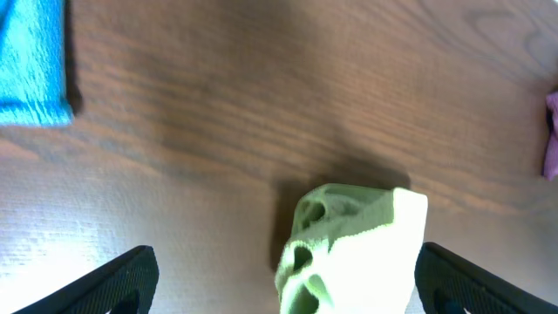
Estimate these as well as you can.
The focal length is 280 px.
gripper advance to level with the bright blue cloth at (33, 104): 3.4 in
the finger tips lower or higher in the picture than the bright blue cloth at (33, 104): Lower
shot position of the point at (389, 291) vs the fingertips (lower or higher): Lower
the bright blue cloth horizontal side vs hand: Left
